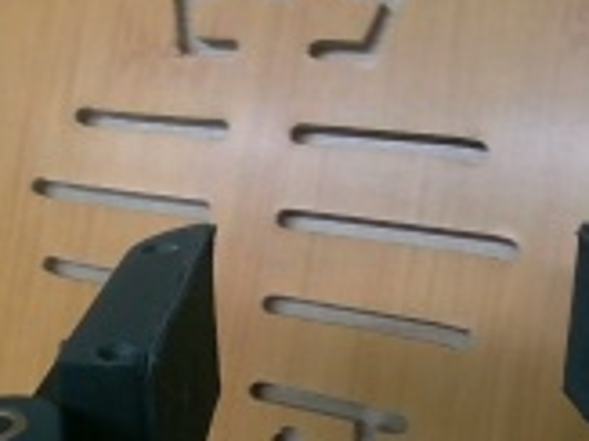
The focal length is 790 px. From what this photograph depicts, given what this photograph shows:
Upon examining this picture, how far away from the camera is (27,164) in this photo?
16.7 centimetres

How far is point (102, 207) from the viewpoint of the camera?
0.516ft

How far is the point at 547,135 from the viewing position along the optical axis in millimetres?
124

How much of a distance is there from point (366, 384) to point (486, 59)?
58 mm

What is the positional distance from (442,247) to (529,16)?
0.040 meters

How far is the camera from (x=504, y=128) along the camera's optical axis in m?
0.127

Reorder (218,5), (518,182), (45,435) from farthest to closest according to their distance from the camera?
(218,5) > (518,182) > (45,435)

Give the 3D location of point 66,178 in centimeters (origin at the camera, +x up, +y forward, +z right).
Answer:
(0.8, 16.2, -4.6)

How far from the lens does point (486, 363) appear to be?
4.85 inches

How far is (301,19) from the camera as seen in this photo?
144 mm

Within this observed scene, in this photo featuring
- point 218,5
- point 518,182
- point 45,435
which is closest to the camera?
point 45,435

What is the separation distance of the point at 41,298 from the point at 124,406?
9.6cm

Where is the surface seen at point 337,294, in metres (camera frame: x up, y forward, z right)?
(-0.013, 0.135, 0.008)

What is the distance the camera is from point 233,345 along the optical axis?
0.467 feet

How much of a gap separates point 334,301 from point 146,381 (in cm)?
6.7

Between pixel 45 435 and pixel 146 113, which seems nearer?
pixel 45 435

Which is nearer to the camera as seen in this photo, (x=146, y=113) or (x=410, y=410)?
(x=410, y=410)

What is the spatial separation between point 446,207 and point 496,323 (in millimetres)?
21

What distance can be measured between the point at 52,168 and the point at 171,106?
0.030m

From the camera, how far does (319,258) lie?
137 mm

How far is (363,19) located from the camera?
0.457 ft

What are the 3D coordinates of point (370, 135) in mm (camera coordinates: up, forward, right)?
(15, 137, 13)
